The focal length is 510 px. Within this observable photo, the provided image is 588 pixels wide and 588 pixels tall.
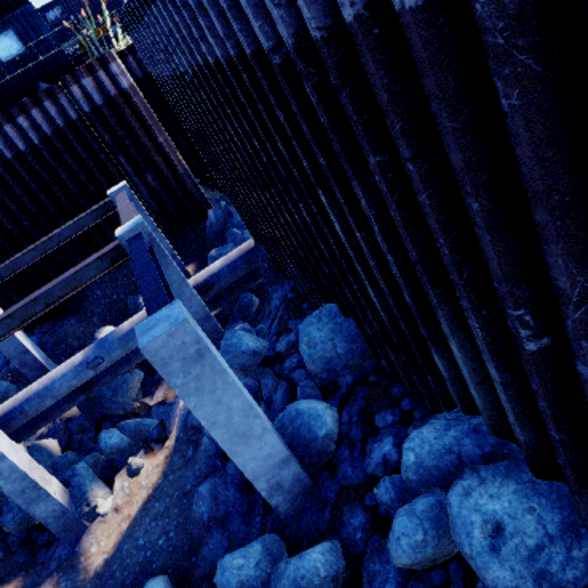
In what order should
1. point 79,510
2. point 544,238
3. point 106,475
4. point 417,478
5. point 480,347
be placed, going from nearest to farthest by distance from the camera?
point 544,238 → point 480,347 → point 417,478 → point 79,510 → point 106,475

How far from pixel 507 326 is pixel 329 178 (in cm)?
199

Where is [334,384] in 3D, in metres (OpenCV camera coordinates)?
(0.65, 1.42, 8.08)

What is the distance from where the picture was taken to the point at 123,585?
891 centimetres

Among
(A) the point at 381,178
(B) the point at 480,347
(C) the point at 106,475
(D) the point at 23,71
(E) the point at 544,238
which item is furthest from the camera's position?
(D) the point at 23,71

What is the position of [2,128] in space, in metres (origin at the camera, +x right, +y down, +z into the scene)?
(-9.60, -5.46, 16.81)

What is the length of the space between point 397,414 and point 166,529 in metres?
4.91

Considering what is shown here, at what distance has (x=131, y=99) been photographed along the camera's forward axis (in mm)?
17817

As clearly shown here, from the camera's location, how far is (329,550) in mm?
6200

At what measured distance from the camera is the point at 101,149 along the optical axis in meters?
18.1

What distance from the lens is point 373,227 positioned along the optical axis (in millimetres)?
4370

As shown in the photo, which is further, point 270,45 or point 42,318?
point 42,318

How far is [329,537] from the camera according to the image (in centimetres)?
657

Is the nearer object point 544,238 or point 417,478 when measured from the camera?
point 544,238

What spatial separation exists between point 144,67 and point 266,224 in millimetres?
15185

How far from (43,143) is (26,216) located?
8.68 feet

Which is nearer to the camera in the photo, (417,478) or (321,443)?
(417,478)

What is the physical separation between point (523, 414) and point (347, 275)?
9.79ft

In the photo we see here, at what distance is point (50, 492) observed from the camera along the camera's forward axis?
1121 centimetres

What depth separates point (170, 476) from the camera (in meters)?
10.1

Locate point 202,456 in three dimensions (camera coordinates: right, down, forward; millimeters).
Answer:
(-1679, 2977, 9479)

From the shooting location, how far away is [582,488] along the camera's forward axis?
392 cm

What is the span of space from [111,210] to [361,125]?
12.7 metres
